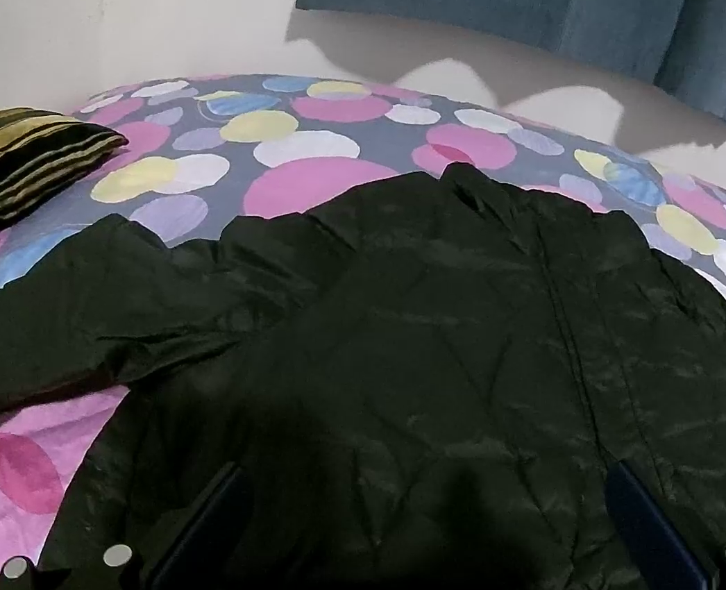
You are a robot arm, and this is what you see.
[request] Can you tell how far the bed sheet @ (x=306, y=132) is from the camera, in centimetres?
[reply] About 51.8 cm.
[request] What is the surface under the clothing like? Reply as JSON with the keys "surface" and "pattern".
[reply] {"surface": "bed covered with a sheet", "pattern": "pink, white, yellow and blue spots on grey"}
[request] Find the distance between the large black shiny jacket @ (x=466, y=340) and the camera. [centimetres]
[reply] About 24.2 cm.
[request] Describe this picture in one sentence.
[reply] A dark, shiny jacket is spread out on a colourful spotted sheet, with a striped cushion at the left and the dark tips of a gripper at the bottom.
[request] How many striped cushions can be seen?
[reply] There is one striped cushion in view.
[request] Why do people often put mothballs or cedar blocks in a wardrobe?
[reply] They help keep away moths, whose larvae can eat holes in clothes.
